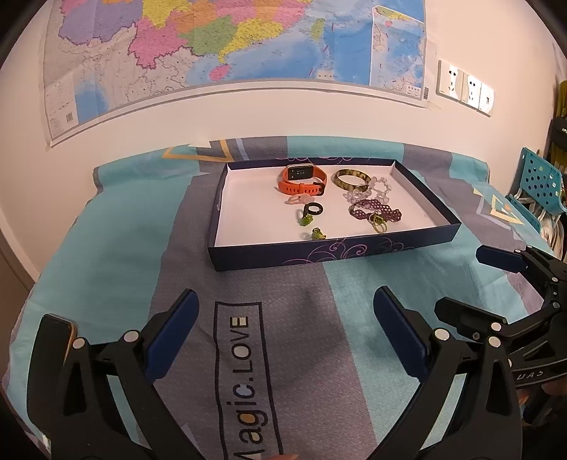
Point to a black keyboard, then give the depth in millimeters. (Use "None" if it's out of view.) None
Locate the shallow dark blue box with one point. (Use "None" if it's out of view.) (x=329, y=252)
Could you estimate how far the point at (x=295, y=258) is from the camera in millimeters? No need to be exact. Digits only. 202
